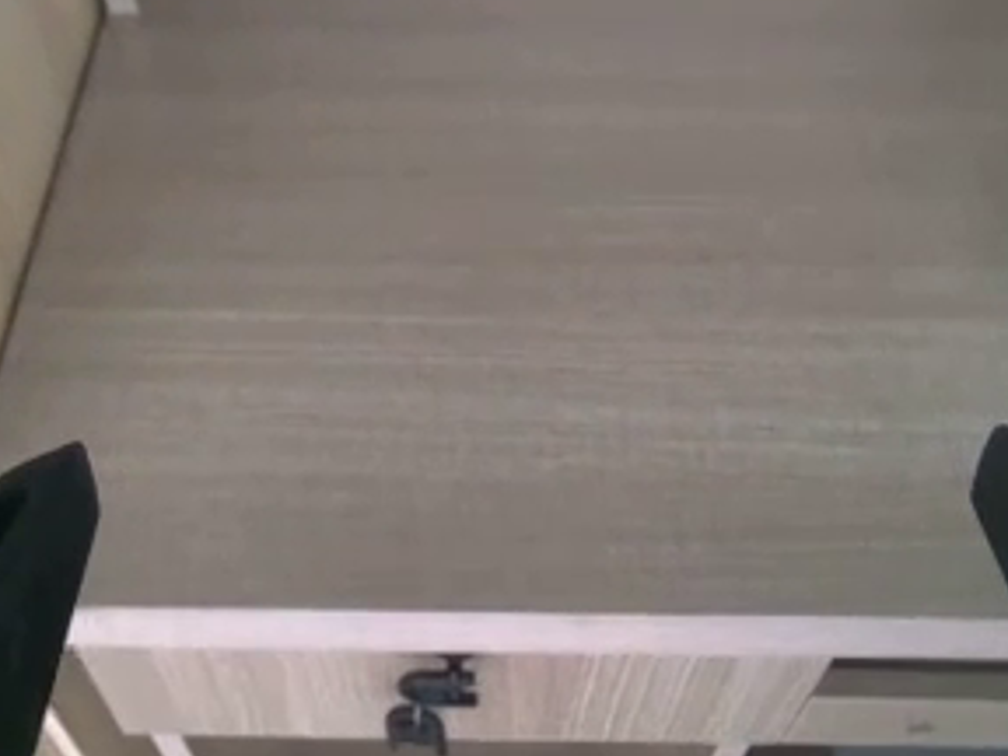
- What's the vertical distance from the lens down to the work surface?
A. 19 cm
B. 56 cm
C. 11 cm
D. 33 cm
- D.
